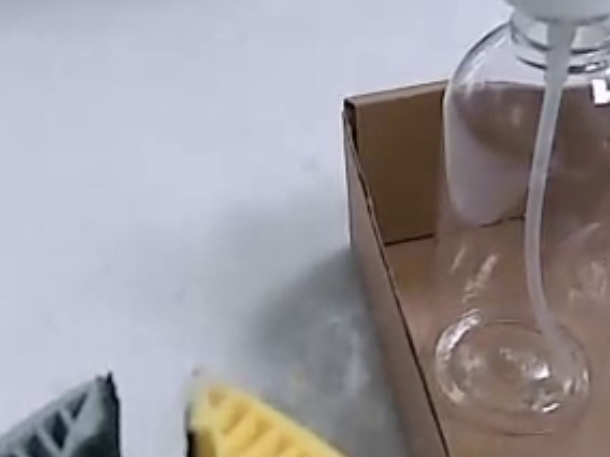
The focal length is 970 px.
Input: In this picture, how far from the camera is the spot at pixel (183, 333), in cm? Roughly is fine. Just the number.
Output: 34
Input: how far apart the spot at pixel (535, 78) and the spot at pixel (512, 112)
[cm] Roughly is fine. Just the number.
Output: 1
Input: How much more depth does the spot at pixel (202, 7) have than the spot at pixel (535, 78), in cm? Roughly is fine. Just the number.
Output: 27
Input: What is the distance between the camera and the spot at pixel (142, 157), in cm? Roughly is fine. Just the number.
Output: 41
